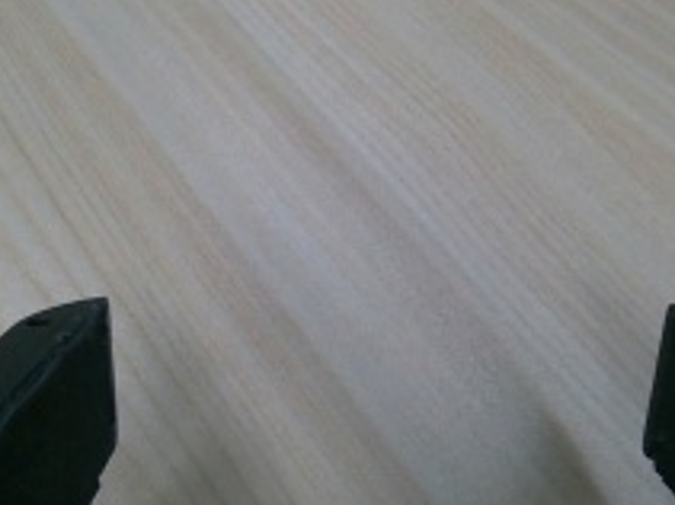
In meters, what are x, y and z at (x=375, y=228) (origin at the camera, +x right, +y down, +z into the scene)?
(0.007, -0.005, 0.137)

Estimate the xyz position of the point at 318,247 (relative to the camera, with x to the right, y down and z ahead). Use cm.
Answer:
(-0.4, -0.1, 13.5)

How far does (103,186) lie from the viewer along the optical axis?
0.139 meters

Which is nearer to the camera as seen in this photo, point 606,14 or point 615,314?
point 615,314

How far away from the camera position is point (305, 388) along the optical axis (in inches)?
4.82

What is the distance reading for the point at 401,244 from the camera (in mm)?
136

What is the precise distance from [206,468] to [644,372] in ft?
0.261

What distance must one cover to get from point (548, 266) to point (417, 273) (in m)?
0.025

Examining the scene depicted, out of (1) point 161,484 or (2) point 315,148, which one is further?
(2) point 315,148

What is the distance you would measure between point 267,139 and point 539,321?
0.215 ft

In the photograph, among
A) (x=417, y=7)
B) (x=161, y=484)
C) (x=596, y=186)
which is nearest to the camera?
(x=161, y=484)

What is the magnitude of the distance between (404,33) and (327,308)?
0.229 ft

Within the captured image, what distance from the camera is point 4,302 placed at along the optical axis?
0.419 feet

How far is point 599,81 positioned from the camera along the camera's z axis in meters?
0.156

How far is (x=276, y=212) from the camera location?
0.454 ft

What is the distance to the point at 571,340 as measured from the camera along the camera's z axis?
0.421 feet

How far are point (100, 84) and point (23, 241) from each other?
0.040 m

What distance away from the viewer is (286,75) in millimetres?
154

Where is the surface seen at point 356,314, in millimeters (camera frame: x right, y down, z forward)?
(3, 12, 129)

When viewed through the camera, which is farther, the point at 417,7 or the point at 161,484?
the point at 417,7

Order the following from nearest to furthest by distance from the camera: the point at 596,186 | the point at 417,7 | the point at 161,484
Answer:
the point at 161,484, the point at 596,186, the point at 417,7

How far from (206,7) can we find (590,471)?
0.415 ft

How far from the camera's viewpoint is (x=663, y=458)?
0.093 metres
